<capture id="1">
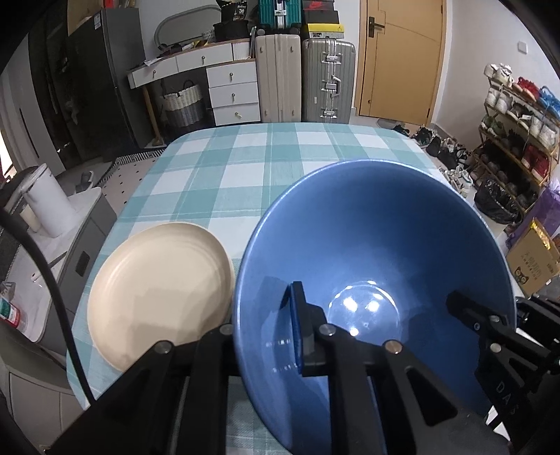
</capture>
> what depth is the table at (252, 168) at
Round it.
~0.4 m
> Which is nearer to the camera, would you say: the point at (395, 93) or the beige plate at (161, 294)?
the beige plate at (161, 294)
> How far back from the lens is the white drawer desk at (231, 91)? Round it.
~1.3 m
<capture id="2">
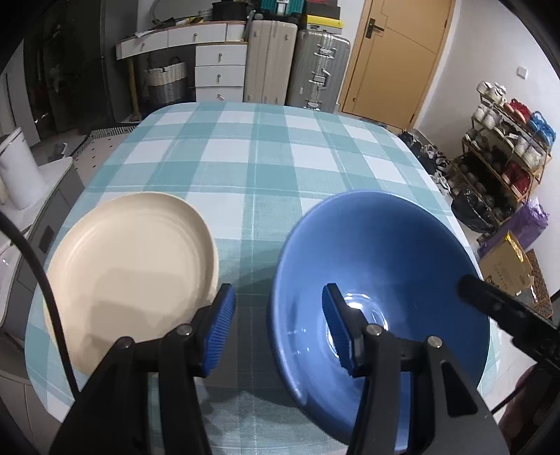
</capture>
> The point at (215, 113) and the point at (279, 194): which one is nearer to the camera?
the point at (279, 194)
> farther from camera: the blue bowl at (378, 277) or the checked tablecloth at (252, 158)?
the checked tablecloth
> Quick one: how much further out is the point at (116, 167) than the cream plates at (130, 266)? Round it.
~0.1 m
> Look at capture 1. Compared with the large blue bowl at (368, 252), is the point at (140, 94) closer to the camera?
no
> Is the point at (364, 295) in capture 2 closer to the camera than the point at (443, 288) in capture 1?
no
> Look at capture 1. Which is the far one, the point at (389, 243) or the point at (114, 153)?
the point at (114, 153)
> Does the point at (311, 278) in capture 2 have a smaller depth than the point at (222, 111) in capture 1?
yes
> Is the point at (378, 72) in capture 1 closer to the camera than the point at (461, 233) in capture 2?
no
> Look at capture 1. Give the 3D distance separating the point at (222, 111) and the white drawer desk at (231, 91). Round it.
~0.2 m
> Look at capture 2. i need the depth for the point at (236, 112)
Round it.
~0.4 m
